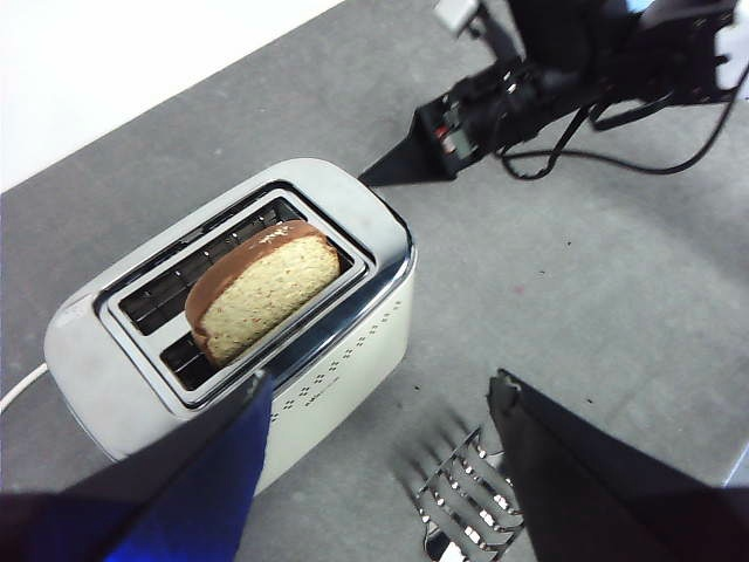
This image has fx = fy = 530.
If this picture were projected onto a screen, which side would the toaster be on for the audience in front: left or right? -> Left.
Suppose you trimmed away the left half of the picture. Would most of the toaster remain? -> No.
